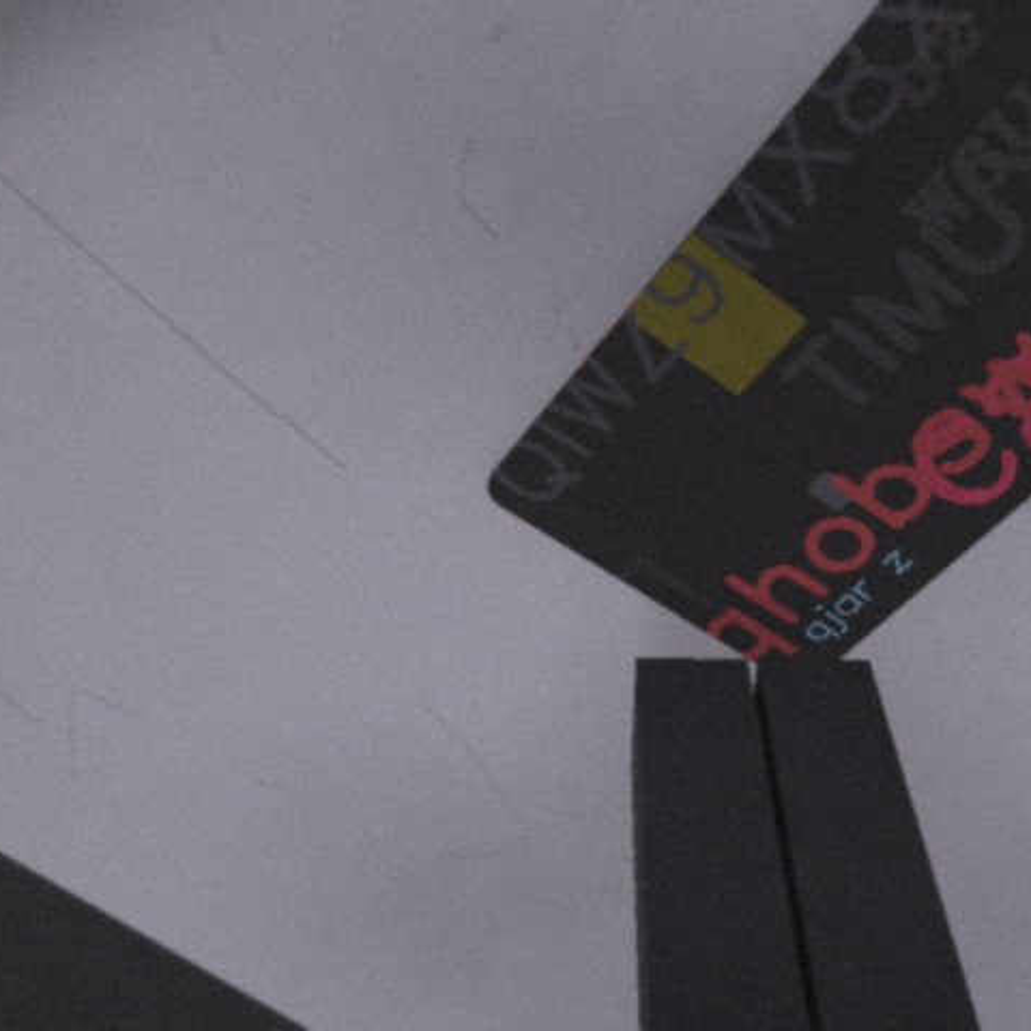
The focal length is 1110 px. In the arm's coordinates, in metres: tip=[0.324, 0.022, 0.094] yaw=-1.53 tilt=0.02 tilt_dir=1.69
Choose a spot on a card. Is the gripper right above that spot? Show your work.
Card: pixel (911, 314)
Spot straight below the gripper: (730, 583)
Offset right in the picture ≈ 0.017 m
Offset up in the picture ≈ 0.037 m
Picture right, in the arm's axes = (cos(yaw), sin(yaw)) = (cos(-1.53), sin(-1.53)) = (0.041, -0.999)
Picture up, in the arm's axes = (-sin(yaw), cos(yaw)) = (0.999, 0.041)
Move = offset right × picture right + offset up × picture up = 0.017 × (0.041, -0.999) + 0.037 × (0.999, 0.041) = (0.038, -0.015) m
Target = tip + move = (0.324, 0.022) + (0.038, -0.015) = (0.362, 0.007) m
Length of the move = √(0.038² + (-0.015)²) = 0.041 m
Lined up (within 0.02 m)? 0.041 ≥ 0.02, so no
